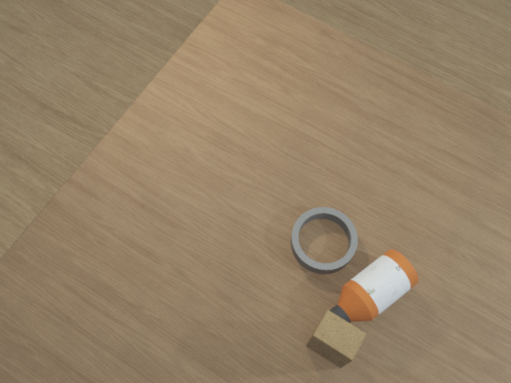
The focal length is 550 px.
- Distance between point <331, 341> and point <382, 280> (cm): 11.8
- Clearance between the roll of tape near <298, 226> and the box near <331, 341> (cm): 7.0
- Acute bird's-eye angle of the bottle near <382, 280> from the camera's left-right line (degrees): 37
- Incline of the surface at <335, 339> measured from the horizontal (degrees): 0
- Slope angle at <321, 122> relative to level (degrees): 0
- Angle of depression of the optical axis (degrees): 67
